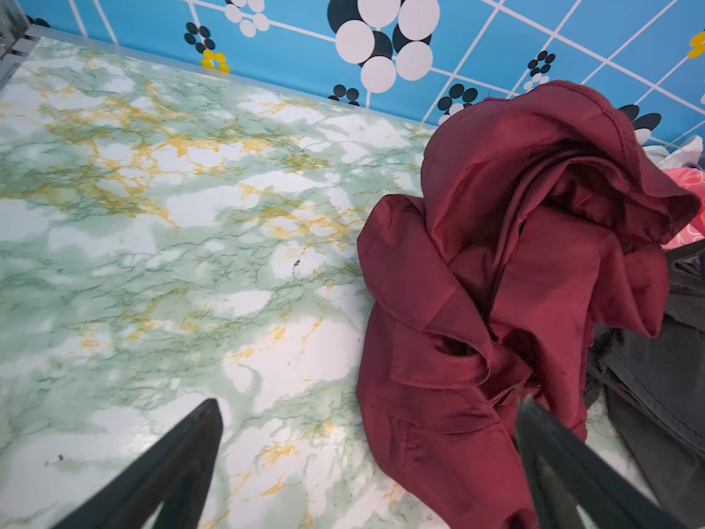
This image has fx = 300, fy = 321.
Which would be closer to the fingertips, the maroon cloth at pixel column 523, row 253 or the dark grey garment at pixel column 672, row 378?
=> the maroon cloth
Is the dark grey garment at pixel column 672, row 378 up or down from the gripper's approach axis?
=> down
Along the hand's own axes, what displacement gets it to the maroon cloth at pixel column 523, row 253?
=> 12.4 cm to the right, 2.0 cm down, 13.8 cm forward
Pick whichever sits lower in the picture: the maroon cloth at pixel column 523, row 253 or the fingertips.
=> the fingertips
